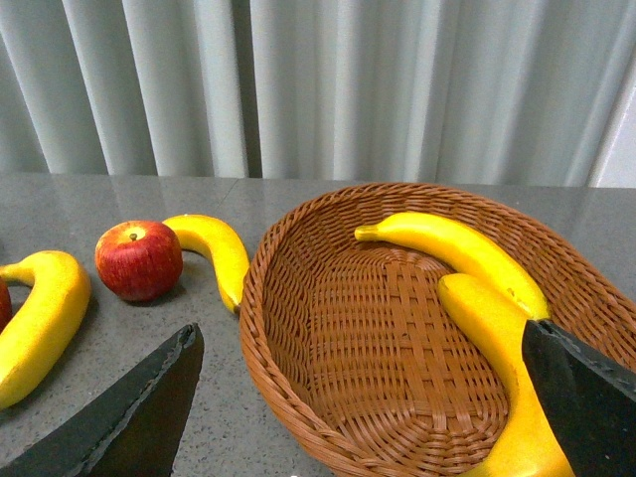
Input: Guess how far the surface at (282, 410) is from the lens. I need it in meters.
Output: About 0.187 m
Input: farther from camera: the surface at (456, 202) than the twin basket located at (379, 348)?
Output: Yes
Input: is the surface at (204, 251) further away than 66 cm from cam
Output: No
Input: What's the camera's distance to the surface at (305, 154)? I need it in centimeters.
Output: About 64.9 cm
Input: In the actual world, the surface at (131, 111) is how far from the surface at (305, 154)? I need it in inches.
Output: About 11.1 in
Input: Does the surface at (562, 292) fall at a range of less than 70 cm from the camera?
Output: Yes
